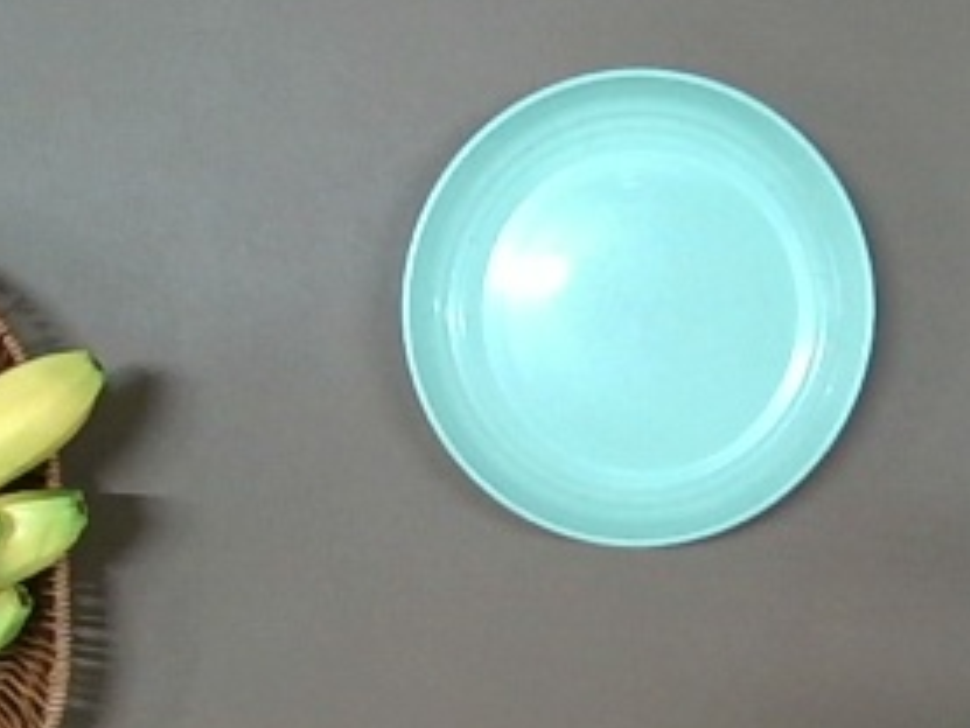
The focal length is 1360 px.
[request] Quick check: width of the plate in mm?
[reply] 197 millimeters
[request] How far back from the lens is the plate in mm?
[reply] 586 millimeters
